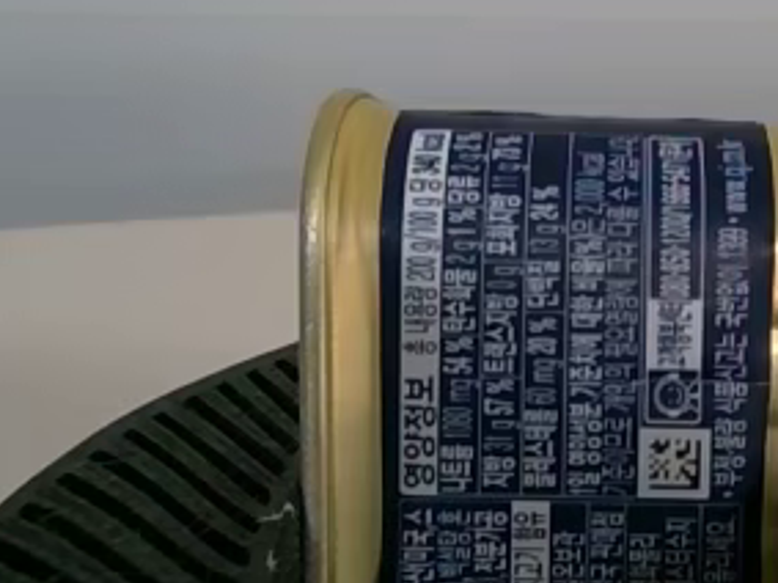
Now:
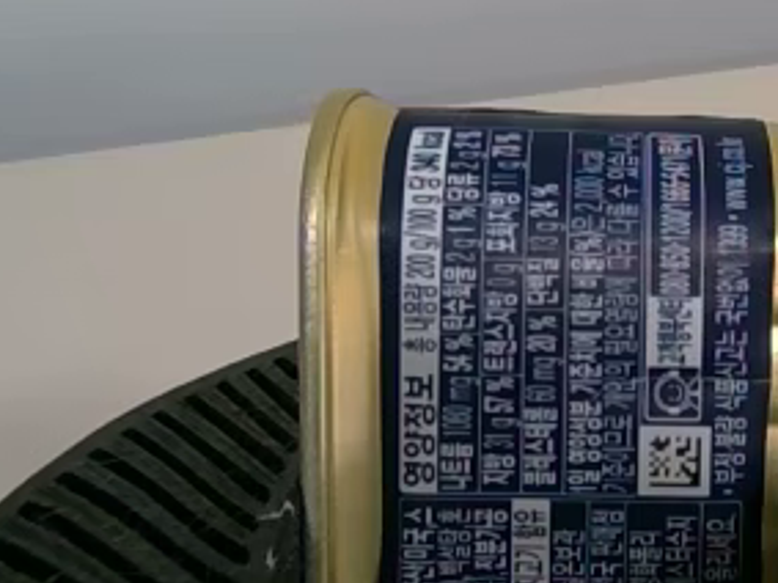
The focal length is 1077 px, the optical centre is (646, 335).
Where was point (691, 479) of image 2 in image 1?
moved
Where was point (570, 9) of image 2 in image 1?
[635, 92]
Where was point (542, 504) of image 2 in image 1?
moved
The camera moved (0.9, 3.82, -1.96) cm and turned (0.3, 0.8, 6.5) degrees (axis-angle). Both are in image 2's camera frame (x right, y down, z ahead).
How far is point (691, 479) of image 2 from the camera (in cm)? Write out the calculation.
In image 1: it moved, so can't triangulate
Depth ≈ 10.2 cm
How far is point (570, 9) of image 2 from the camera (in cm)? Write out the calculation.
In image 1: (635, 92)
Lens distortion: small
Without the rotation = (635, 92) rotated by (-0.3, -0.8, -6.5) degrees = (593, 101)
Parallax in y = 101 - 9 = 92 px
Pixels from centre = 101 - 335 = -234 px
Depth = (focal length · move down - pixels from centre · move ahead) / parallax = (1077 · 3.82 - (-234) · (-1.96)) / 92 = (4114.14 - 458.64) / 92 = 3655.5 / 92 = 39.7 cm
